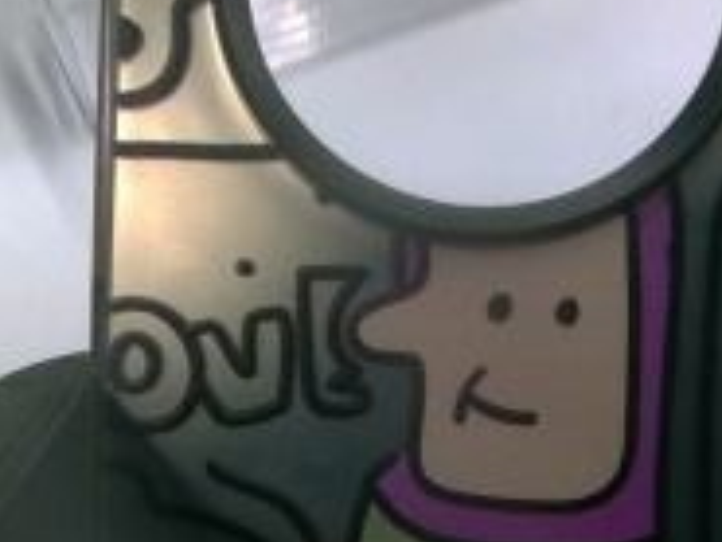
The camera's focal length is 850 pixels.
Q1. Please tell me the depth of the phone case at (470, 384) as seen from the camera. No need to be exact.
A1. It's about 8 centimetres away.

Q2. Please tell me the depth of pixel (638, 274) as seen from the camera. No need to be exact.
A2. It's about 8 centimetres away.

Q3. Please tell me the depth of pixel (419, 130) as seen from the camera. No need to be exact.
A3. It's about 27 centimetres away.

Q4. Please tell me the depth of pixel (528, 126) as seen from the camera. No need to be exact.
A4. It's about 26 centimetres away.

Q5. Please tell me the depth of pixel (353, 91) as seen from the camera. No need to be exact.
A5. It's about 28 centimetres away.

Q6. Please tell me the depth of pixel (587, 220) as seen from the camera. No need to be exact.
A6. It's about 8 centimetres away.

